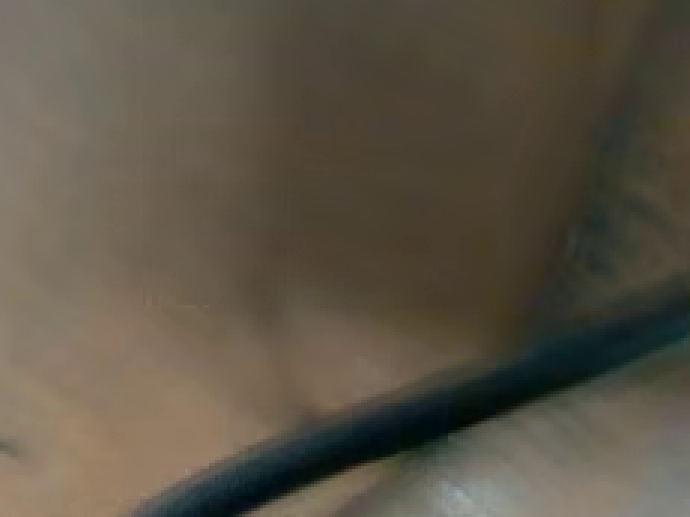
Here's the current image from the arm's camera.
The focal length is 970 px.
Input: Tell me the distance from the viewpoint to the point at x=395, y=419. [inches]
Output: 7.2 in
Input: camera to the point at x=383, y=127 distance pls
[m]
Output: 0.188 m
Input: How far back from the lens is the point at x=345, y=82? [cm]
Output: 19.1 cm
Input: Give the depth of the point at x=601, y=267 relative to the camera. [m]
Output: 0.170 m
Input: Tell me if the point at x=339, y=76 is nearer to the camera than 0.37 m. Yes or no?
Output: Yes
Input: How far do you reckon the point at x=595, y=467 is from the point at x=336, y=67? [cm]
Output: 9.0 cm
